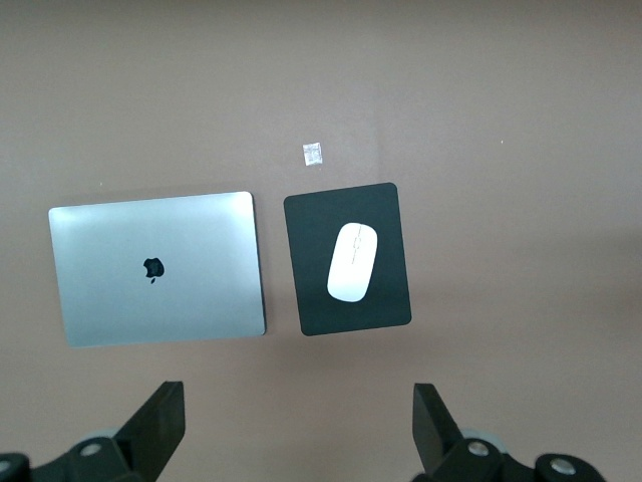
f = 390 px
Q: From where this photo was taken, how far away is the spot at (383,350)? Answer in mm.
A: roughly 579 millimetres
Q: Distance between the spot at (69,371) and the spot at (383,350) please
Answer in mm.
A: roughly 489 millimetres
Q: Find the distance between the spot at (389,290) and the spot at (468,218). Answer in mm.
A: roughly 154 millimetres
